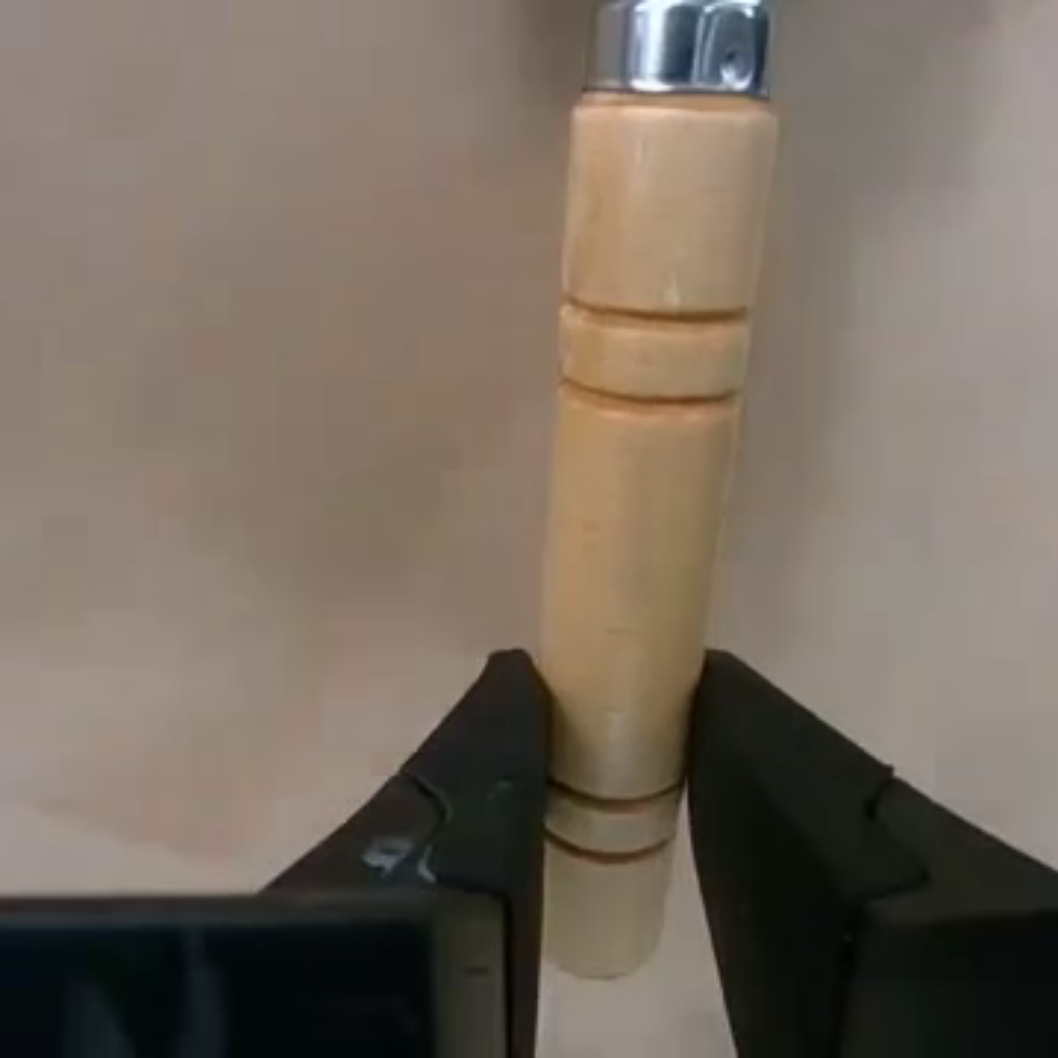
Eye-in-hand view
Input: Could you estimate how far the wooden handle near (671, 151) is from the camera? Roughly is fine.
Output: Approximately 7 cm.
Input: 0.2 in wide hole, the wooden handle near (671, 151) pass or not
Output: No.
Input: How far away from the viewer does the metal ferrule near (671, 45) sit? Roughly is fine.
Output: Approximately 7 cm.
